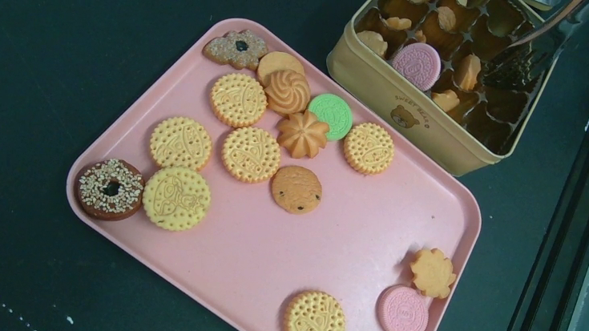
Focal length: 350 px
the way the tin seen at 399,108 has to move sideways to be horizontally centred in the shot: left.
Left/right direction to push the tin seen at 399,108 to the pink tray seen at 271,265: left.
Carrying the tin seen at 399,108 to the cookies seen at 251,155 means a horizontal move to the left in the frame.
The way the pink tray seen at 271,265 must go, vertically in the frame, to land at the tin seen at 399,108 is up.
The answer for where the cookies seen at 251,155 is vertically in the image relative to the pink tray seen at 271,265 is up.
